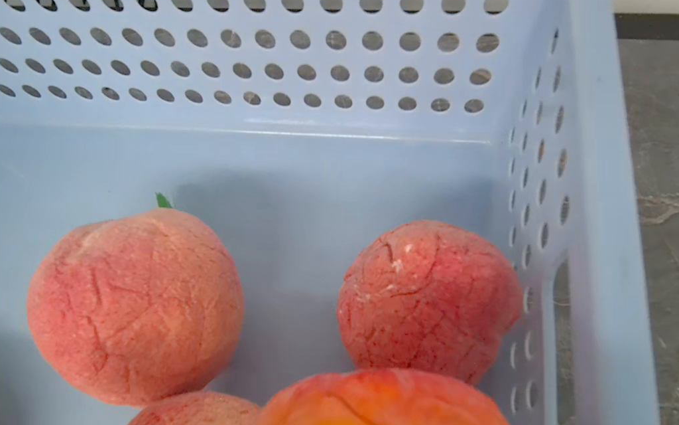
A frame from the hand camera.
Operator: How far does the point at (x=184, y=331) lie from the point of view of this shot?
A: 40 millimetres
B: 250 millimetres
C: 74 millimetres
D: 136 millimetres
Robot: D
Operator: Camera-to-point at (x=465, y=369) range?
A: 39 millimetres
B: 133 millimetres
C: 246 millimetres
D: 72 millimetres
Robot: B
Operator: Which is closer to where the photo was taken from, the point at (x=122, y=362) or the point at (x=368, y=210)?
A: the point at (x=368, y=210)
B: the point at (x=122, y=362)
Robot: B
Operator: Please report the distance between the lens and the point at (x=115, y=261).
A: 223 millimetres
B: 84 millimetres
C: 137 millimetres
D: 52 millimetres
Robot: C
Operator: The point at (x=302, y=393) is less than 100 millimetres from camera, true?
A: Yes
B: No
Robot: A
